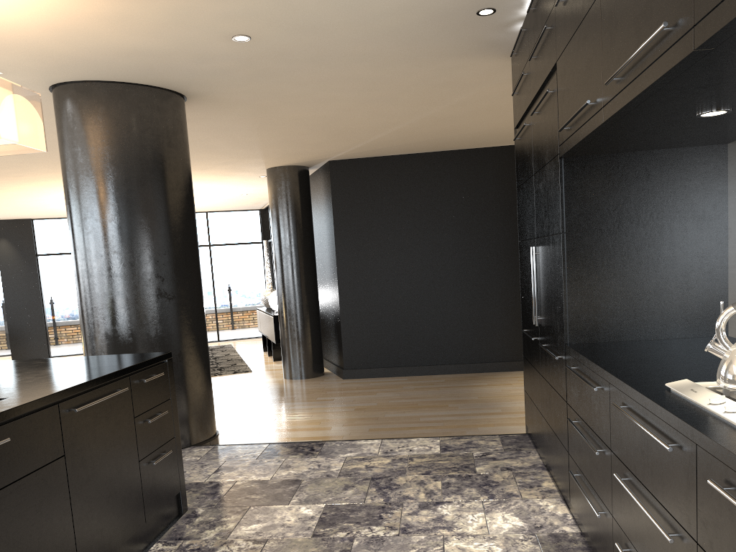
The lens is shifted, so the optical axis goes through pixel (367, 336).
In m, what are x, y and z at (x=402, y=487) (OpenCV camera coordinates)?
(0.19, 0.83, 3.47)

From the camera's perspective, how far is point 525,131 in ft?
12.0

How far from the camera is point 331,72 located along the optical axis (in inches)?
168

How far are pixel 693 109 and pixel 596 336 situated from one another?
3.70ft

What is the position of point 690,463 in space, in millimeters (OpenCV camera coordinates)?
(747, 295, 1471)

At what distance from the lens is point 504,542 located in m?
2.73

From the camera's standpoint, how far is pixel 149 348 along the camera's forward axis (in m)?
4.37

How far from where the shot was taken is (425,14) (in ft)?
11.0

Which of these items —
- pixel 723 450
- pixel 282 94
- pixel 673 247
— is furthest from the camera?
pixel 282 94

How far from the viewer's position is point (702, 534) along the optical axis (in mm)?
1422

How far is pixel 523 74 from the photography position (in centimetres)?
351

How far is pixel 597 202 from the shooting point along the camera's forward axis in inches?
108

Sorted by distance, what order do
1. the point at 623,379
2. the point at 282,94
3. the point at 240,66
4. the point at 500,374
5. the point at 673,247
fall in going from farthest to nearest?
1. the point at 500,374
2. the point at 282,94
3. the point at 240,66
4. the point at 673,247
5. the point at 623,379

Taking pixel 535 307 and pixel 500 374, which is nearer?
pixel 535 307

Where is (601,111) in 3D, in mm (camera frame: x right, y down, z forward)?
(755, -727, 2048)

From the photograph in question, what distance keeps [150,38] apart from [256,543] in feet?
8.85

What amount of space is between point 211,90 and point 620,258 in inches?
124

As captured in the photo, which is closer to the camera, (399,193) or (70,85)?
(70,85)

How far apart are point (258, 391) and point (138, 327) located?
3.45 metres

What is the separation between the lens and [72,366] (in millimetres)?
2944

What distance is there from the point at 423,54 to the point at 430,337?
434 centimetres

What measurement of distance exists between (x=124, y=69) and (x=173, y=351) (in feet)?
6.06

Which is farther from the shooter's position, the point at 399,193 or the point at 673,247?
the point at 399,193
